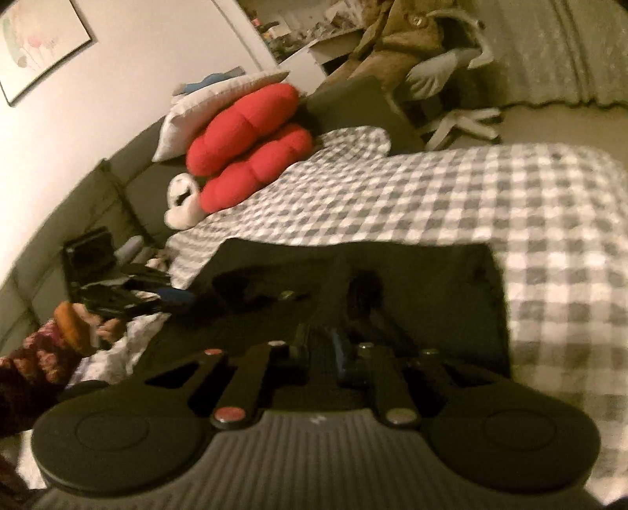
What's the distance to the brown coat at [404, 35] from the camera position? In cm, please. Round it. About 84 cm.
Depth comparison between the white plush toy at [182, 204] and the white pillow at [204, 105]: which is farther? The white plush toy.
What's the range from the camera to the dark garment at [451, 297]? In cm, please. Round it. About 16 cm.
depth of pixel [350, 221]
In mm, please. About 341 mm.
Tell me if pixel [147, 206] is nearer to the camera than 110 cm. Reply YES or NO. YES.
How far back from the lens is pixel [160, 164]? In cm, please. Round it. About 85 cm.
